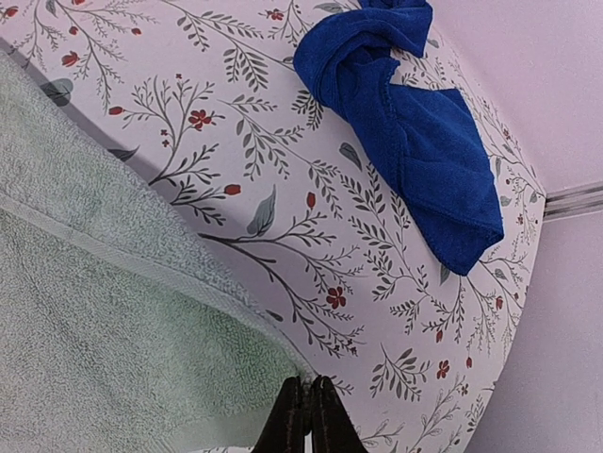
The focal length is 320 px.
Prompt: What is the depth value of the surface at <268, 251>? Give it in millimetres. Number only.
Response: 185

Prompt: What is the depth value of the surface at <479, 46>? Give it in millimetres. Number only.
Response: 314

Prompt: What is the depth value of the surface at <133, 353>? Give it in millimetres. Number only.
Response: 137

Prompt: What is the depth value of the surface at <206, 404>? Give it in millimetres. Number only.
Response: 145

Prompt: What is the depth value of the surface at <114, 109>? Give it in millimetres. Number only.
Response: 155

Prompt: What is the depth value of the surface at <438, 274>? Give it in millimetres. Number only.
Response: 244

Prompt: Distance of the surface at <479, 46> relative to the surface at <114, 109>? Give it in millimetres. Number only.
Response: 393

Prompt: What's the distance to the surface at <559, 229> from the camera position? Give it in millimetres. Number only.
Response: 378

